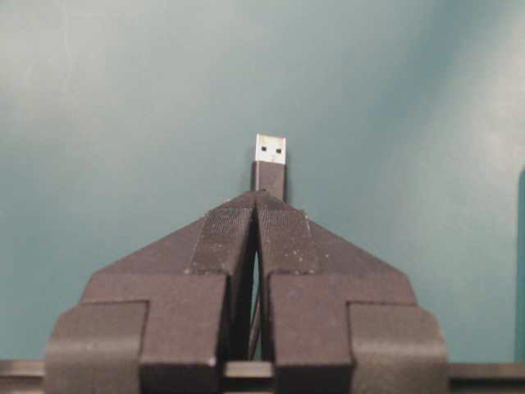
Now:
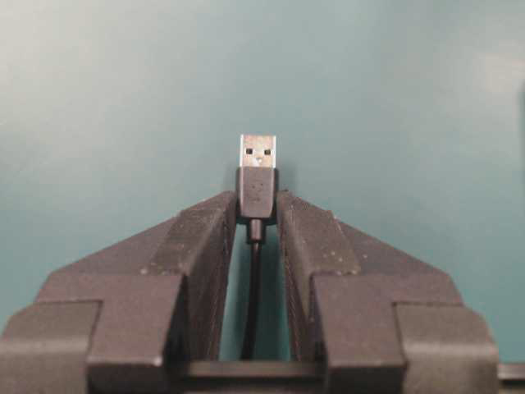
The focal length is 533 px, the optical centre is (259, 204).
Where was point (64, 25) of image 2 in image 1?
[149, 47]
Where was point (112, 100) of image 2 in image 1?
[180, 120]
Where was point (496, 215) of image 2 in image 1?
[497, 284]
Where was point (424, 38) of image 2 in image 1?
[456, 122]
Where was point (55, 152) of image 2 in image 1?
[121, 155]
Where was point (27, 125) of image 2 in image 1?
[100, 127]
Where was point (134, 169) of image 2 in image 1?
[189, 184]
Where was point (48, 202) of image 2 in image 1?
[108, 197]
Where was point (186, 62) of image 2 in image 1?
[250, 101]
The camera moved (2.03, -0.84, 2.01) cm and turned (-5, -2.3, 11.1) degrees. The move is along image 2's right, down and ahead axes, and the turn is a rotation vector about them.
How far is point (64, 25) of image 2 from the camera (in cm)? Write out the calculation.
Same point in image 1: (149, 47)
Lens distortion: small
Corrected for the turn = (149, 47) rotated by (5, 2.3, -11.1) degrees = (135, 20)
Disparity in x = 135 − 64 = 71 px
Pixels from centre = 135 − 259 = -124 px
Depth = (focal length × move right − pixels from centre × move ahead) / disparity = (533 × 2.03 − (-124) × 2.01) / 71 = (1081.99 − (-249.24)) / 71 = 1331.23 / 71 = 18.7 cm
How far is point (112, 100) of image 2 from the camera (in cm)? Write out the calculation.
Same point in image 1: (180, 120)
Lens distortion: small
Corrected for the turn = (180, 120) rotated by (5, 2.3, -11.1) degrees = (181, 88)
Disparity in x = 181 − 112 = 69 px
Pixels from centre = 181 − 259 = -78 px
Depth = (focal length × move right − pixels from centre × move ahead) / disparity = (533 × 2.03 − (-78) × 2.01) / 69 = (1081.99 − (-156.78)) / 69 = 1238.77 / 69 = 18.0 cm
